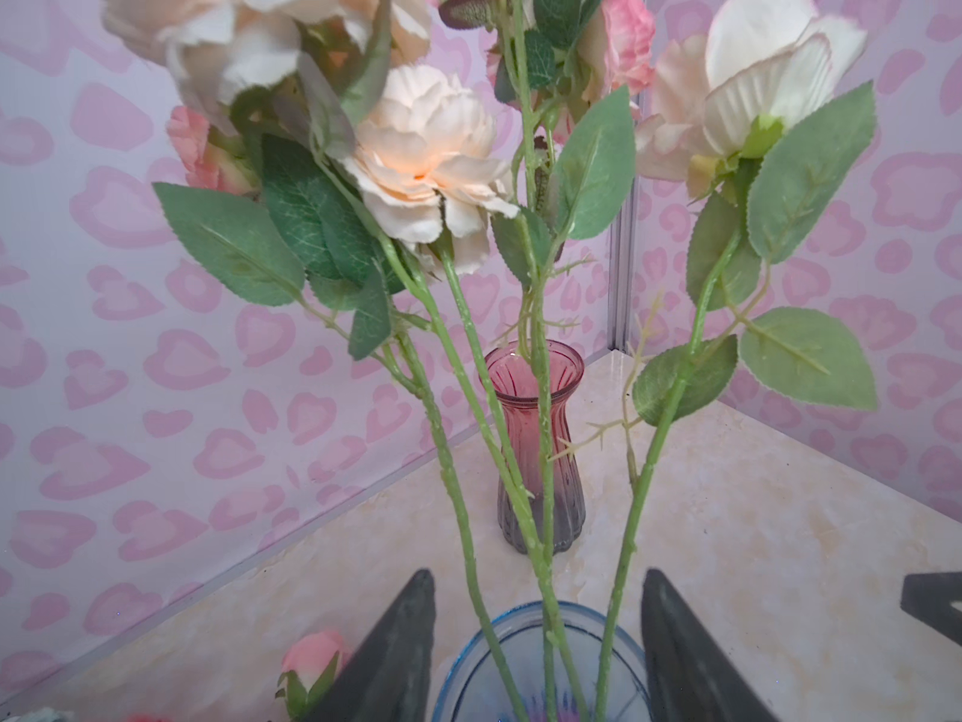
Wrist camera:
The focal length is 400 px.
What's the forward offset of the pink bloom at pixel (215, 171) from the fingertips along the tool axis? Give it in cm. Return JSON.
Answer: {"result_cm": 18.7}
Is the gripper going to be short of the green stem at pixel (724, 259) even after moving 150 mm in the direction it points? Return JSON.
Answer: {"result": false}
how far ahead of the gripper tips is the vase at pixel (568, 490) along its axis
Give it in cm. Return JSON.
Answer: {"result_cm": 27.0}
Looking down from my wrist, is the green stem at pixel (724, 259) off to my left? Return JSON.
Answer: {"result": false}
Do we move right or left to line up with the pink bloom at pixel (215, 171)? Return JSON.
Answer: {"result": "left"}
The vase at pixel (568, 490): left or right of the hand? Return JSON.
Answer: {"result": "right"}
